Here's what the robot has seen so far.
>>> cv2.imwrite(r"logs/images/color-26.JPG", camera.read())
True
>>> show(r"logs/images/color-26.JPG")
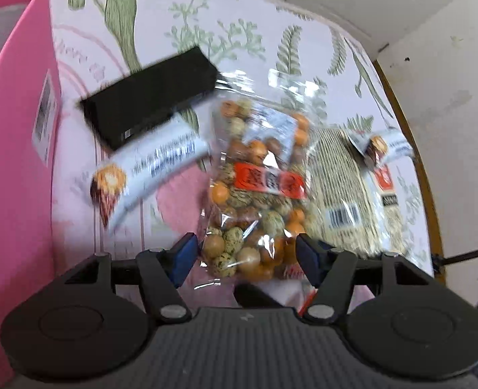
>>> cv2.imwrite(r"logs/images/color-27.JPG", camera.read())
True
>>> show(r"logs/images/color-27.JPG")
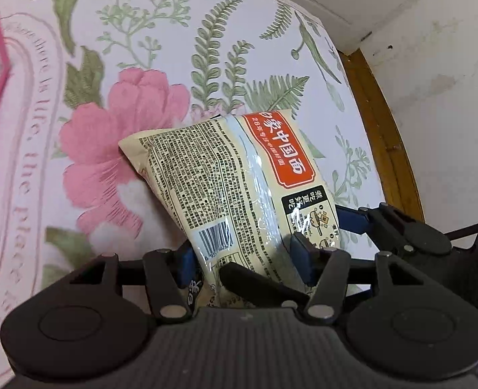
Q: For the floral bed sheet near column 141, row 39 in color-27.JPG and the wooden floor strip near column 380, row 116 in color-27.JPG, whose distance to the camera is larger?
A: The wooden floor strip.
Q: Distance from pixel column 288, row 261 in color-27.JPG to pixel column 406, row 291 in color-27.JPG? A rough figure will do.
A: About 0.10 m.
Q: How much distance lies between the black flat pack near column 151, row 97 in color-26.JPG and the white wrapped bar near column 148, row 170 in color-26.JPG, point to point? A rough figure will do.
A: About 0.06 m.
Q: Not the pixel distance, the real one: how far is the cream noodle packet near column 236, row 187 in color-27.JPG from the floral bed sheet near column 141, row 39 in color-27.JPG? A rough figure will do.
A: About 0.21 m.
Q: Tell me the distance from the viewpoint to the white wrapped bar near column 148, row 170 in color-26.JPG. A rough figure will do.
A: About 0.14 m.
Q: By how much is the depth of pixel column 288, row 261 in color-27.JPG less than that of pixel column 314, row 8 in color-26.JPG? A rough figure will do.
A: 0.88 m.
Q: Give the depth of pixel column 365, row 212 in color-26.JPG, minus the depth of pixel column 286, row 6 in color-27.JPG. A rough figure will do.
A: -0.20 m.
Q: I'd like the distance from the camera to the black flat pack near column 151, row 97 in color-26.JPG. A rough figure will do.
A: About 0.17 m.
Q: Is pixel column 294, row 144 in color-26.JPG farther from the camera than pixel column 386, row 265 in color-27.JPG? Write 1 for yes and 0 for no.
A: 1
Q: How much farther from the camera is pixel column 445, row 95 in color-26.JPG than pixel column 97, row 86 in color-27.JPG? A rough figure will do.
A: 0.82 m.
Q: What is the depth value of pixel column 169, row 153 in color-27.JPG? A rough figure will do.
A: About 0.16 m.
